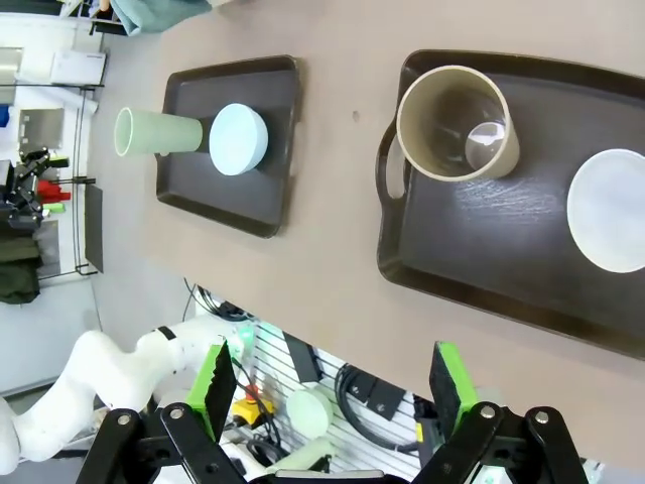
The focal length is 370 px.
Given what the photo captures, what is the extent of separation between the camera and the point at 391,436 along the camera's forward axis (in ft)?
2.234

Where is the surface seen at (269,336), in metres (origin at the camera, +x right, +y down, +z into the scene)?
(-0.128, 0.206, 0.846)

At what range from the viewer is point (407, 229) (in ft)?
1.476

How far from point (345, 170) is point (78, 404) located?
70.6cm

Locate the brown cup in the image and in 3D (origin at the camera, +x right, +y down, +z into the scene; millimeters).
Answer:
(459, 123), at (157, -146, 389)

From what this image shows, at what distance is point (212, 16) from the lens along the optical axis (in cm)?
62.5

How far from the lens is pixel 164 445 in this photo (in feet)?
0.287

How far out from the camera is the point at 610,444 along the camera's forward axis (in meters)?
0.311

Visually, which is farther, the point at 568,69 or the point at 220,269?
the point at 220,269

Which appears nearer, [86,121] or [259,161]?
[259,161]

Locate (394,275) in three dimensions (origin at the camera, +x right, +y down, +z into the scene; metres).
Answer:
(0.088, 0.033, 0.449)

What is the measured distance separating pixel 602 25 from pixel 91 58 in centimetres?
418.6

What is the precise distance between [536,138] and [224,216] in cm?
51.1

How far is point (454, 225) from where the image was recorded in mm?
413

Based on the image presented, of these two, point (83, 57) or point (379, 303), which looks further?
point (83, 57)

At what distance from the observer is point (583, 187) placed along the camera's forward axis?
0.290 metres

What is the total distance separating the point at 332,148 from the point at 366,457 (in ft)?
2.141

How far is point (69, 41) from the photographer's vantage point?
2740 millimetres
